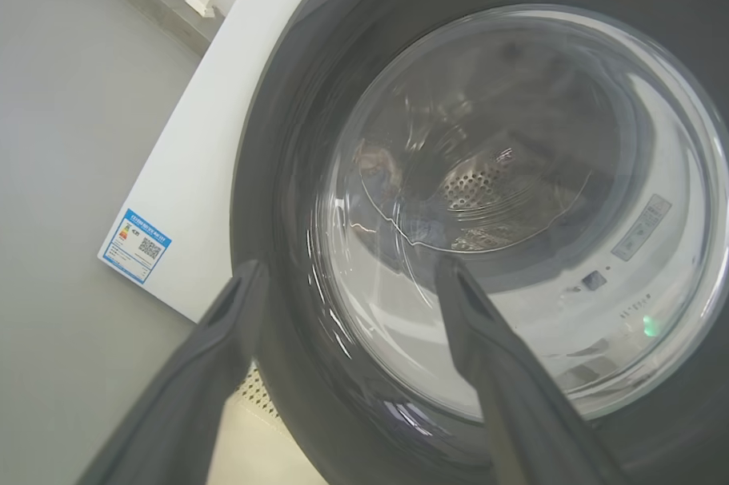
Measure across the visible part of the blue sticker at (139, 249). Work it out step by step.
True size ≈ 6.8 cm
Endpoints: (115, 233), (157, 261)
Size in pixels = √((157 − 115)² + (261 − 233)²) = 50 px
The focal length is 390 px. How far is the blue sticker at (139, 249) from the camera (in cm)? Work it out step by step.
Distance from the camera = focal length × true size ÷ size in pixels = 390 × 6.8 ÷ 50 = 53.0 cm
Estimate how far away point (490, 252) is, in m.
0.47
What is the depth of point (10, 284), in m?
0.47
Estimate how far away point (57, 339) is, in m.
0.47
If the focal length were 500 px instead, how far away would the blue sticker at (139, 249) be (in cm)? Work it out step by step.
Distance from the camera = focal length × true size ÷ size in pixels = 500 × 6.8 ÷ 50 = 68.0 cm
